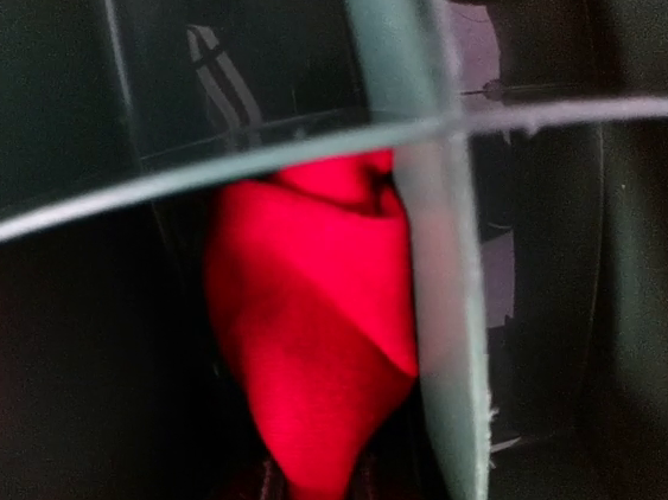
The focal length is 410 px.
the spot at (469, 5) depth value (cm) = 7.8
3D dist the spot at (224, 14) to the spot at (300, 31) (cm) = 1.8
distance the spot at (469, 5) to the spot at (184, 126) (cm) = 7.2
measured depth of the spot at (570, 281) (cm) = 10.0
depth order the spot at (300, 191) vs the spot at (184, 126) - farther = spot at (184, 126)
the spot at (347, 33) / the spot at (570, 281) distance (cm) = 8.6
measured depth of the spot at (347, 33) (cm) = 8.0
